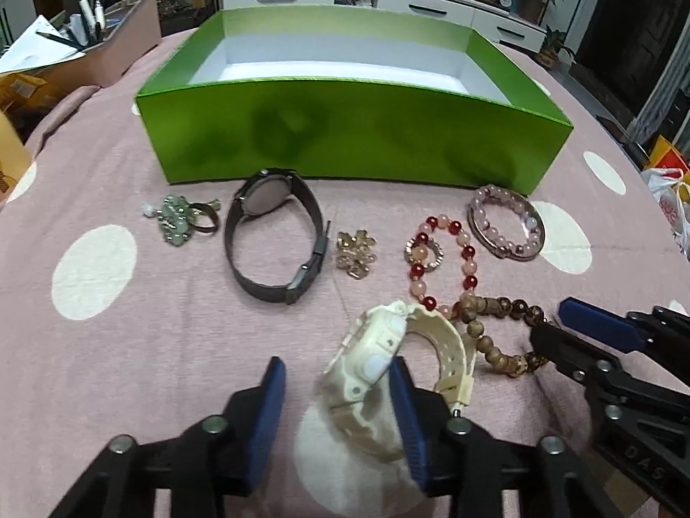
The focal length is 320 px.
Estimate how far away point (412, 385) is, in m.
0.10
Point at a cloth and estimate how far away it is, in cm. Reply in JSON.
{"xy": [72, 330], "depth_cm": 14.1}
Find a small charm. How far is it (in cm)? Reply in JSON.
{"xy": [354, 256], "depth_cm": 16.4}
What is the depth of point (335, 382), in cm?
11.4
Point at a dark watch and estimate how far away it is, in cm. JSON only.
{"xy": [267, 191], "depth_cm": 17.0}
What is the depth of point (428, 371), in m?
0.15
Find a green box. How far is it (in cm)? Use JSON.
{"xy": [322, 91], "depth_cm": 14.6}
